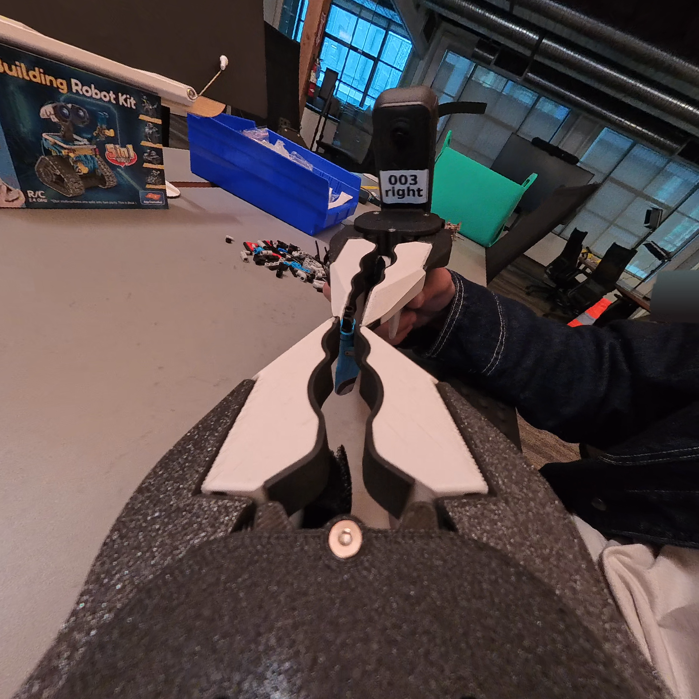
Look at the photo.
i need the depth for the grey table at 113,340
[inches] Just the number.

8.8

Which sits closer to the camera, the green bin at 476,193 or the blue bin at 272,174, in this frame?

blue bin

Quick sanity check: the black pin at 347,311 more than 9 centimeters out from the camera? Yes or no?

yes

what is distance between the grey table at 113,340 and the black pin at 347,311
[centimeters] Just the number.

19.3

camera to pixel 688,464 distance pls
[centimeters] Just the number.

25.0

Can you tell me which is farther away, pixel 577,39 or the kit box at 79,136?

pixel 577,39

